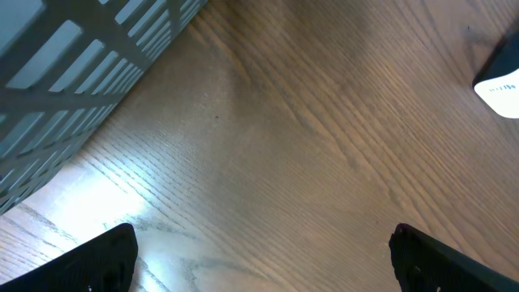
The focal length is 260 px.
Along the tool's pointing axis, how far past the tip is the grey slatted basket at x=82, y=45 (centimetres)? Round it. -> 5 cm
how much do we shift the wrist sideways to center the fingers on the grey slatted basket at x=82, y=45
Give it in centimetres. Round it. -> Left by 8 cm
